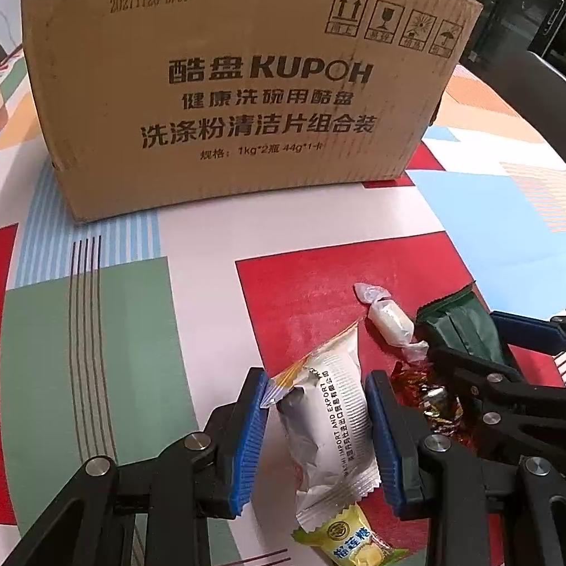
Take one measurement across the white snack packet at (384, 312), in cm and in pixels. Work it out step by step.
Actual size ~ 5.4 cm
Endpoints: (363, 283), (420, 360)
Size in the image = sqrt((420 - 363)**2 + (360 - 283)**2) = 96 px
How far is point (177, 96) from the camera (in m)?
0.129
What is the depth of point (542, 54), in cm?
95.5
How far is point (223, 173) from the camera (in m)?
0.183
